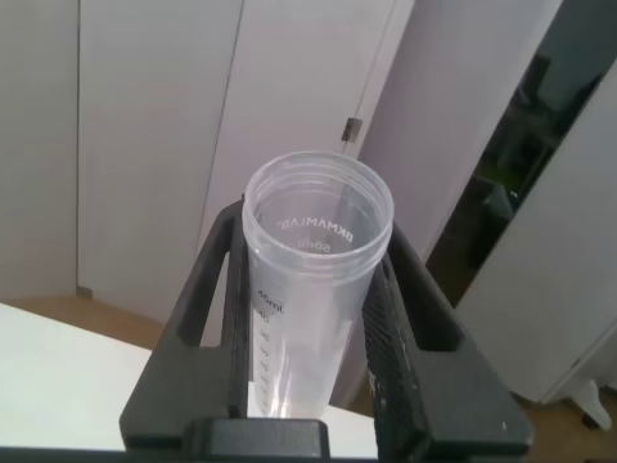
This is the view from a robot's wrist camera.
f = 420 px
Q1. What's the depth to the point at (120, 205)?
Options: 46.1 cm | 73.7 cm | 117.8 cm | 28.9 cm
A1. 117.8 cm

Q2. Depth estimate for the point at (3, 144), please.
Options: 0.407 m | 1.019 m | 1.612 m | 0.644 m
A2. 1.019 m

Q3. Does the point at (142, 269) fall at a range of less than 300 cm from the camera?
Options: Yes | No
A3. Yes

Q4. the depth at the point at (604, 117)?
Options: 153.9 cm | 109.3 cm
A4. 109.3 cm

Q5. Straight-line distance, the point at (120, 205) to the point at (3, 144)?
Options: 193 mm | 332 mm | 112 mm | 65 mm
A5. 332 mm

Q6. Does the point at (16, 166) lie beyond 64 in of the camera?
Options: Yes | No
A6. No

